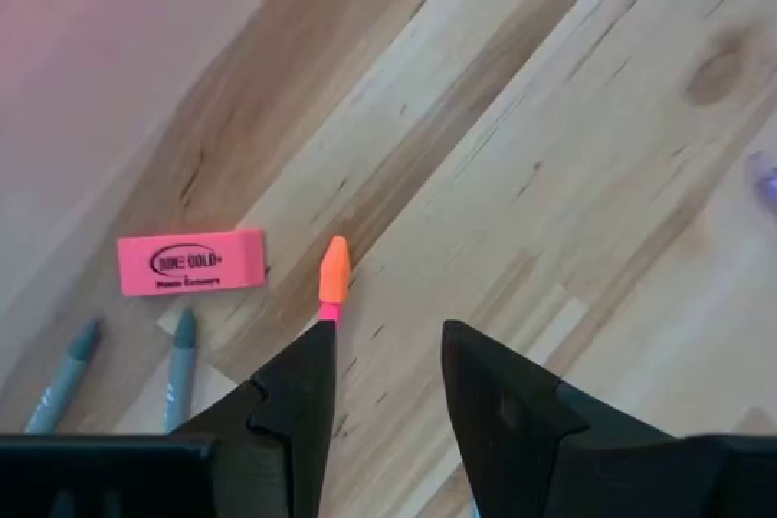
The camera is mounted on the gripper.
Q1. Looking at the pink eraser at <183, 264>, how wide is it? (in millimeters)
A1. 20 mm

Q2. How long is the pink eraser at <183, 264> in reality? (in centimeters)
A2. 5.0 cm

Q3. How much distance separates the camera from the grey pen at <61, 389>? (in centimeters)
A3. 16.7 cm

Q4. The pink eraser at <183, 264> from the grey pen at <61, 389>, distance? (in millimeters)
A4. 64 mm

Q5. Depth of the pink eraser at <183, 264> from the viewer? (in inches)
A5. 6.6 in

